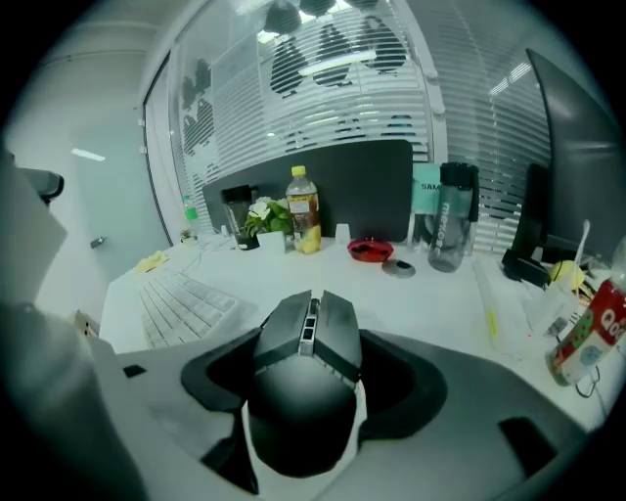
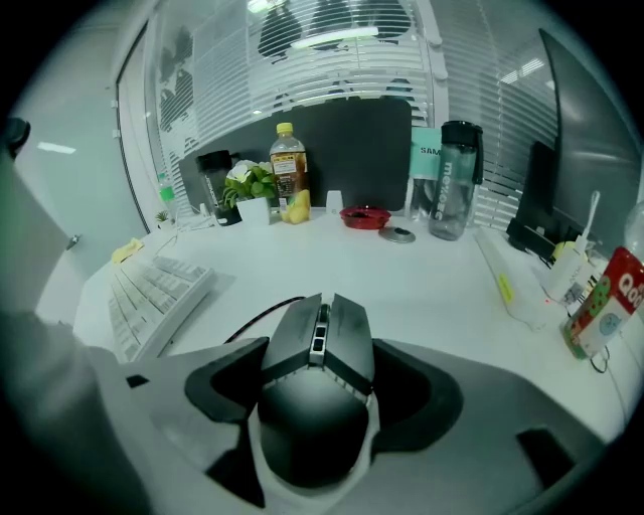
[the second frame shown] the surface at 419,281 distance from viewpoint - 0.159m
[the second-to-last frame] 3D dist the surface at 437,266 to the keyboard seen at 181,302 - 0.469m
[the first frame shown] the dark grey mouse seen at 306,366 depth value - 0.072m
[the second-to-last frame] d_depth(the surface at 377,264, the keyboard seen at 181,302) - 0.105m
